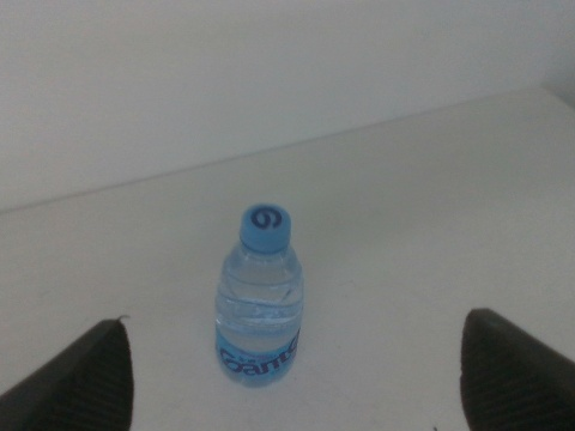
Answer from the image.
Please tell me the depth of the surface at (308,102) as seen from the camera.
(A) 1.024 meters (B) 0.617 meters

B

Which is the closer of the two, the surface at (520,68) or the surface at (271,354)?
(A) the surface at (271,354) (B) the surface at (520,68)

A

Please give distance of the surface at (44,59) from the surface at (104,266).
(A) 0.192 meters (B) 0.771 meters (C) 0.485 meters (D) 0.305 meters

A

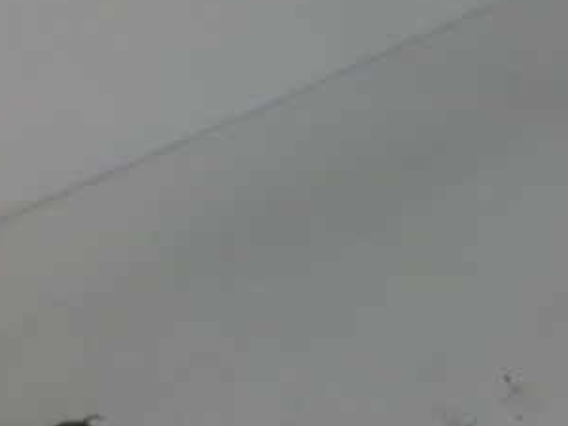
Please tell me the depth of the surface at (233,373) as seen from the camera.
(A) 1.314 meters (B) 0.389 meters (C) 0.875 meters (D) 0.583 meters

D

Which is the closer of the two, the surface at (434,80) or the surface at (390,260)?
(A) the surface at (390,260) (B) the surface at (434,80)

A

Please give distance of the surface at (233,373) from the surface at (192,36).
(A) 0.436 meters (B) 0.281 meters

B

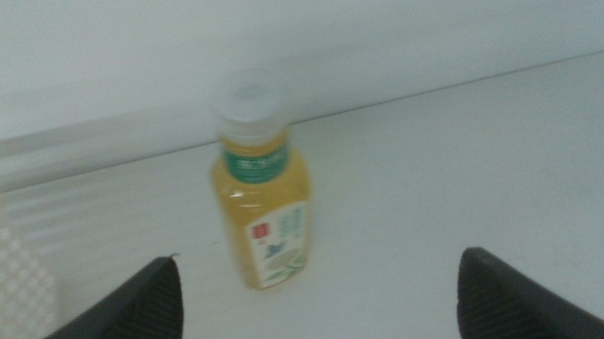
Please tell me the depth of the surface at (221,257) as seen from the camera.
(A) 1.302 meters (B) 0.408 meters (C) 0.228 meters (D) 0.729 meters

B

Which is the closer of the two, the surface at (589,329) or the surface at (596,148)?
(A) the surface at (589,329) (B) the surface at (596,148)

A

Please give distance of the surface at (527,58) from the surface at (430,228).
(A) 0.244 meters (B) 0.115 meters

A

